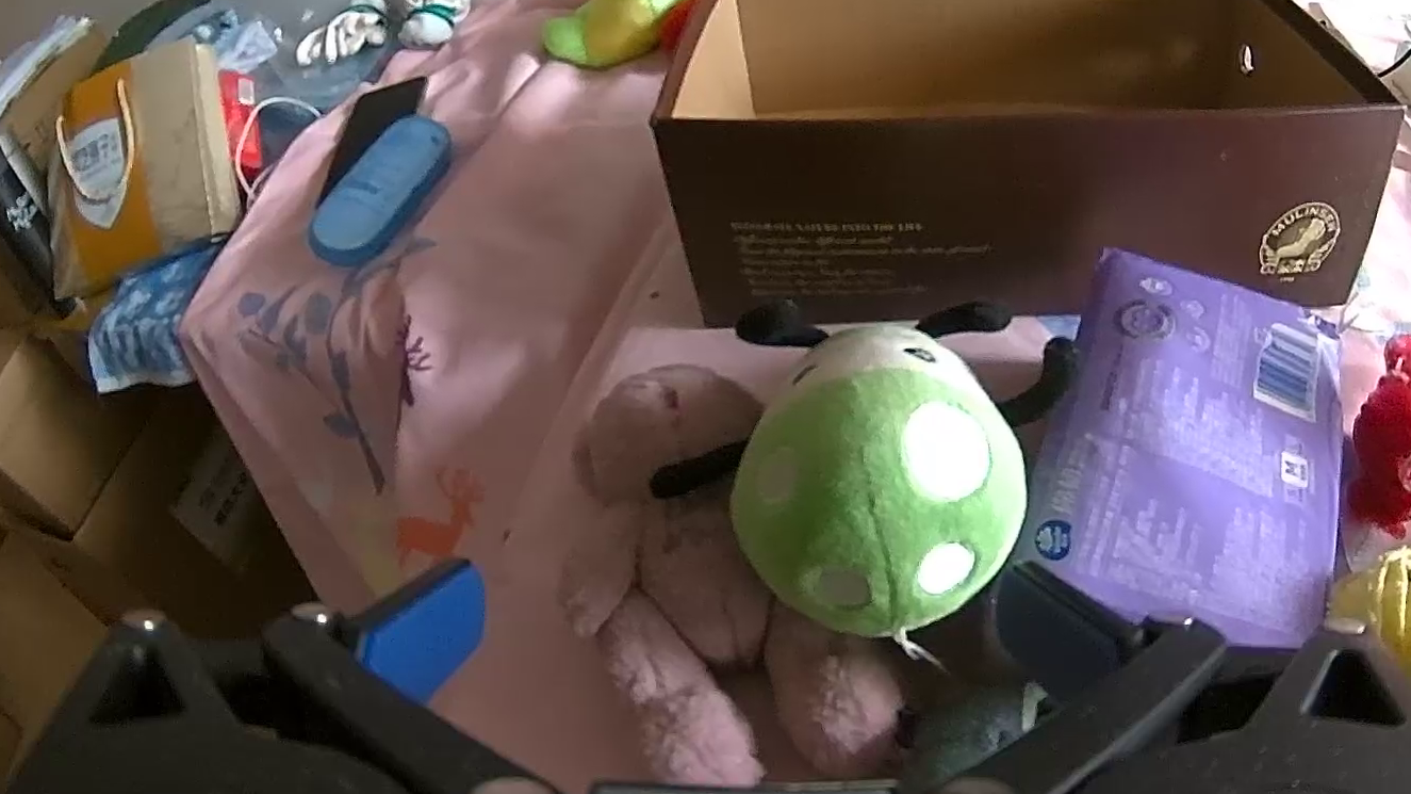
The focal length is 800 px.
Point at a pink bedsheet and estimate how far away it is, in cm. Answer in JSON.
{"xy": [406, 404], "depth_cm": 40.2}
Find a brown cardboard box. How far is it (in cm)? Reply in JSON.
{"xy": [909, 126], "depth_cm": 25.9}
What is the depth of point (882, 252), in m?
0.308
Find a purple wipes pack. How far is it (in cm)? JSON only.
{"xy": [1187, 463], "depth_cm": 19.7}
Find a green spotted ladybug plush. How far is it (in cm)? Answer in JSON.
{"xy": [880, 472], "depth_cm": 17.5}
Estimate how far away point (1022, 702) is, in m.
0.187
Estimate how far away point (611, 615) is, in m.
0.227
